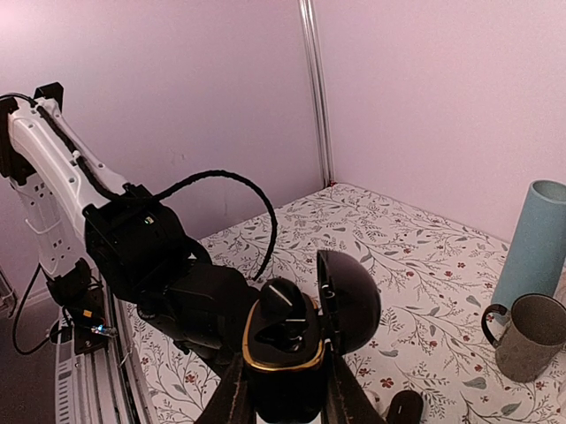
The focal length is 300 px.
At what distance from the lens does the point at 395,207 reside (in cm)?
75.1

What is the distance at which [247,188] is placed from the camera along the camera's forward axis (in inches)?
34.07

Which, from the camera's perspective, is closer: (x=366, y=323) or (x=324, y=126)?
(x=366, y=323)

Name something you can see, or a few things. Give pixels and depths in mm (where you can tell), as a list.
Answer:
- grey mug (530, 336)
- shut black oval case (406, 409): 269 mm
- black charging case (283, 354): 74 mm

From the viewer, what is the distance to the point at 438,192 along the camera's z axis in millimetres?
659

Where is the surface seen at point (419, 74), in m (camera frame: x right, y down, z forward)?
(0.304, -0.304, 0.583)

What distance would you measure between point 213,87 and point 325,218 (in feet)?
1.454

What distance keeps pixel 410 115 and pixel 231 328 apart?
0.638 metres

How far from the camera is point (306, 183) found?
0.974 m

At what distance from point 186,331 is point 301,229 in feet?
1.697

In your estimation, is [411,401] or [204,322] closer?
[204,322]

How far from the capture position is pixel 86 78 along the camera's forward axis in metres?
0.540

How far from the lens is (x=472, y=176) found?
0.562 meters

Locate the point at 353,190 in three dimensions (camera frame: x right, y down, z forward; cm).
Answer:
(20.7, -6.0, 88.6)

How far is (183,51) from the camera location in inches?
25.39

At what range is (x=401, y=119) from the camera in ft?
2.216

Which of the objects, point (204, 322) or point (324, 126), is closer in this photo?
point (204, 322)

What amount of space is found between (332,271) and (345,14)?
0.814 metres
